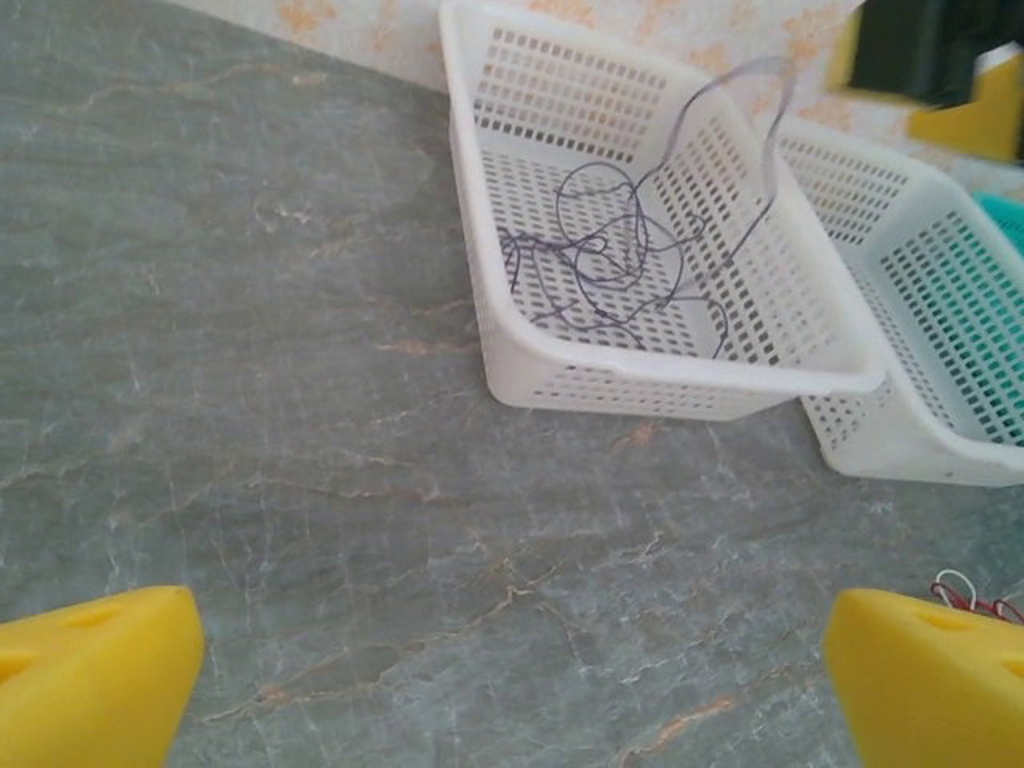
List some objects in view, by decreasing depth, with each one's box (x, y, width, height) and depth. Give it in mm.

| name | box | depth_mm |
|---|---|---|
| teal plastic basket | [976, 194, 48, 60] | 661 |
| white plastic basket | [781, 122, 243, 364] | 607 |
| white plastic basket | [440, 0, 443, 421] | 536 |
| purple string | [499, 58, 296, 300] | 519 |

